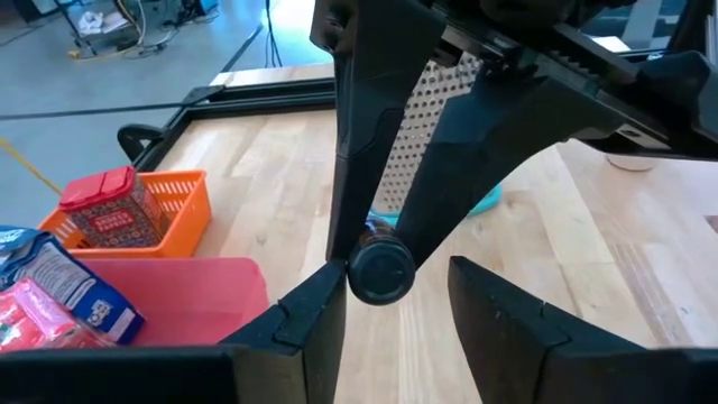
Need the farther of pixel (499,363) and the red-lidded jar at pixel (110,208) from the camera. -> red-lidded jar at pixel (110,208)
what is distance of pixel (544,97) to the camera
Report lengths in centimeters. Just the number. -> 9
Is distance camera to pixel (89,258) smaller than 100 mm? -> no
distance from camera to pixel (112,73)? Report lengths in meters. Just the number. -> 3.18
